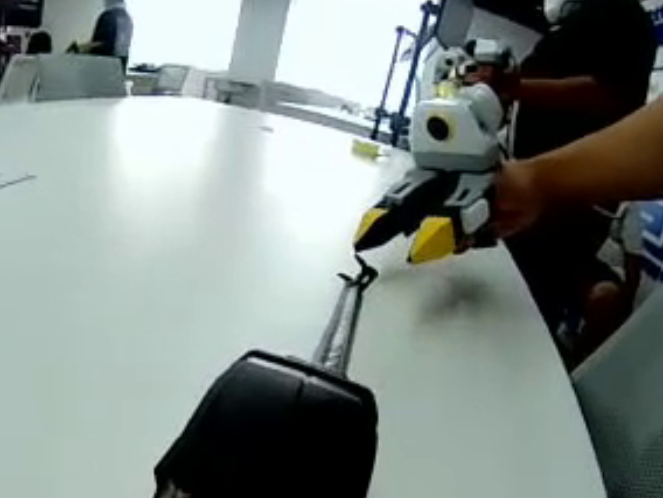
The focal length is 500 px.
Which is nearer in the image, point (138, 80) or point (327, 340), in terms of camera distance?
point (327, 340)

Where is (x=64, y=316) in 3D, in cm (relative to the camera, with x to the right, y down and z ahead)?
(-14.9, 3.3, 24.5)

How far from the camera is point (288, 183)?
2.334 ft

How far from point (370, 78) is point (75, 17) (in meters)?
3.920

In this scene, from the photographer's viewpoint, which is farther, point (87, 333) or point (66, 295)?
point (66, 295)

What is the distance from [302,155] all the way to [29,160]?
1.877 feet

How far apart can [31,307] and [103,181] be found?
12.00 inches

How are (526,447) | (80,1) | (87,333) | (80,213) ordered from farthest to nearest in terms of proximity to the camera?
(80,1)
(80,213)
(526,447)
(87,333)

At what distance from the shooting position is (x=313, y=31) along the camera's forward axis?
5478 mm

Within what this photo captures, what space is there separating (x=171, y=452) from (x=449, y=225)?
1.103 feet

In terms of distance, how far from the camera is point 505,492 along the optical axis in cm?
21.8

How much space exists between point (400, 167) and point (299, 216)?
775 mm

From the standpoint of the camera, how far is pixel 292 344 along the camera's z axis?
28.7 cm

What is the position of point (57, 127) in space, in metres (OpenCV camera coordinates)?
(-0.480, -0.250, 0.788)

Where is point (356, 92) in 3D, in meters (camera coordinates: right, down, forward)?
(0.339, -1.836, 5.558)

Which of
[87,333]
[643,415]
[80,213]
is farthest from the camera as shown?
[80,213]

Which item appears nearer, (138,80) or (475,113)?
(475,113)

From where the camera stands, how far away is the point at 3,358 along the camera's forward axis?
195 mm

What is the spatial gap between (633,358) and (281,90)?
18.412ft

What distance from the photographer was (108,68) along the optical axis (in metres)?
1.585

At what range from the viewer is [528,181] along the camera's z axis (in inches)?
17.98

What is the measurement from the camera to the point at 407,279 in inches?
18.41

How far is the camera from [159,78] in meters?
4.858
